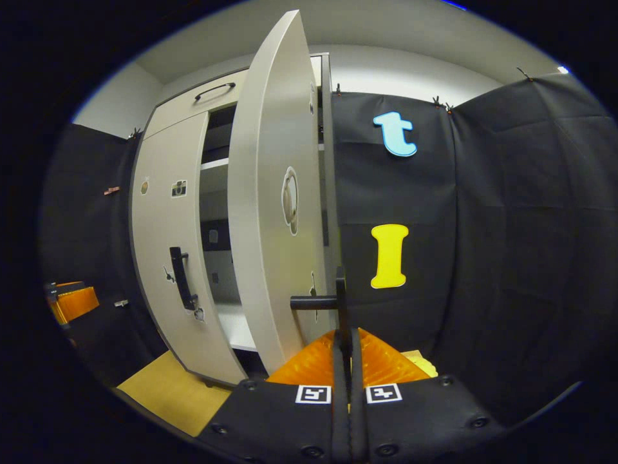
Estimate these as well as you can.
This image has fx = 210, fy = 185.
Depth-wise, which is further back, point x=433, y=269 or point x=387, y=352?
=> point x=433, y=269
depth check: point x=341, y=357 vs point x=438, y=241, which is farther
=> point x=438, y=241
What's the range from the camera to point x=446, y=263?
=> 0.512 meters
camera to point x=410, y=296 distance pls
=> 0.513 meters
From the camera, how far is point x=389, y=93?
=> 0.510 meters
